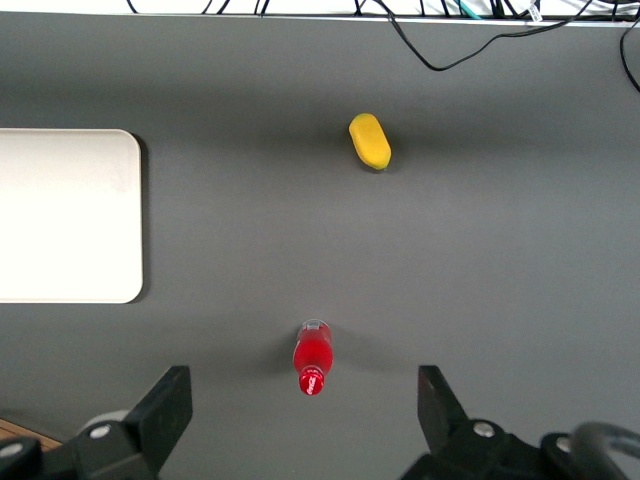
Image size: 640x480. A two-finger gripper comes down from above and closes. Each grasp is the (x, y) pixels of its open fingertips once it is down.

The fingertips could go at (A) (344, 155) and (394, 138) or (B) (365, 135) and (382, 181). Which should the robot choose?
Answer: A

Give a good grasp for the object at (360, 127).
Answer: [[349, 153], [387, 136]]

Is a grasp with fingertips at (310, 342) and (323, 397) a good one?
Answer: Yes

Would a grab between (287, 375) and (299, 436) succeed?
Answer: No

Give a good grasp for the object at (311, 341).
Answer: [[293, 345], [335, 392]]

